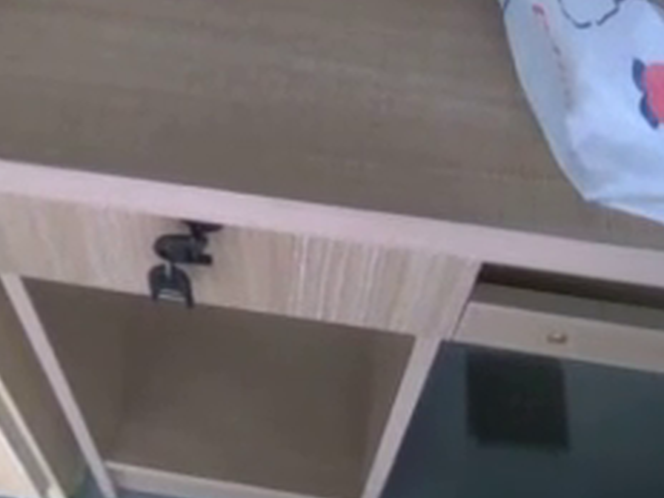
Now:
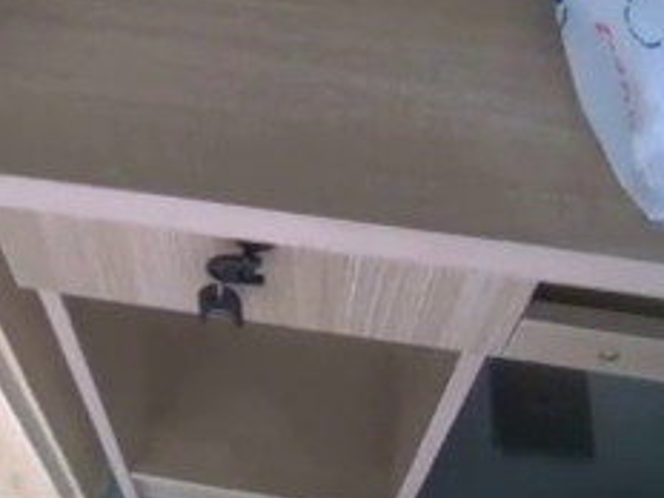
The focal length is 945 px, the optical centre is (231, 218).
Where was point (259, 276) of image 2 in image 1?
[206, 256]
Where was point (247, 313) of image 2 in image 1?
[198, 294]
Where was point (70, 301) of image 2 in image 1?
[30, 284]
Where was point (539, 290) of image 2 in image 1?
[483, 271]
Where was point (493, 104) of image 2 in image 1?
[438, 86]
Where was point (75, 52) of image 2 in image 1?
[27, 35]
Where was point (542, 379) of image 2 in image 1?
[517, 370]
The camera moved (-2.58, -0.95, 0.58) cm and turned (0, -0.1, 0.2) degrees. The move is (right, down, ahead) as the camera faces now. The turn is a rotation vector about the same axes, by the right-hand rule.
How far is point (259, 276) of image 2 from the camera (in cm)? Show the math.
Same point in image 1: (206, 256)
Lens distortion: small
With the camera's turn undone = (206, 256) rotated by (0, 0.1, -0.2) degrees = (208, 256)
Shift in x = 208 − 259 = -51 px
Pixels from centre = 208 − 231 = -23 px
Depth = (focal length × move right − pixels from centre × move ahead) ÷ shift = (945 × (-2.58) − (-23) × 0.58) ÷ (-51) = (-2438.1 − (-13.34)) ÷ (-51) = -2424.76 ÷ (-51) = 47.5 cm
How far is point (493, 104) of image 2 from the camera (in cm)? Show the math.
Same point in image 1: (438, 86)
Lens distortion: small
With the camera's turn undone = (438, 86) rotated by (0, 0.1, -0.2) degrees = (439, 85)
Shift in x = 439 − 493 = -54 px
Pixels from centre = 439 − 231 = 208 px
Depth = (focal length × move right − pixels from centre × move ahead) ÷ shift = (945 × (-2.58) − 208 × 0.58) ÷ (-54) = (-2438.1 − 120.64) ÷ (-54) = -2558.74 ÷ (-54) = 47.4 cm
